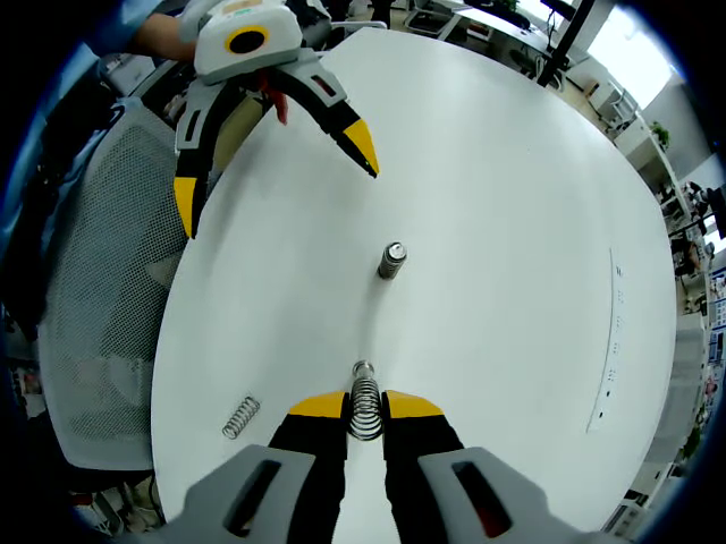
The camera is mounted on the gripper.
[INFO] the spot at pixel 506,184 camera depth: 0.241m.
[INFO] sensor-to-spot at pixel 415,339 distance: 0.201m.
[INFO] camera range to the spot at pixel 551,144: 0.271m.
[INFO] nearer to lens (the spot at pixel 500,190 / the spot at pixel 311,355): The spot at pixel 311,355.
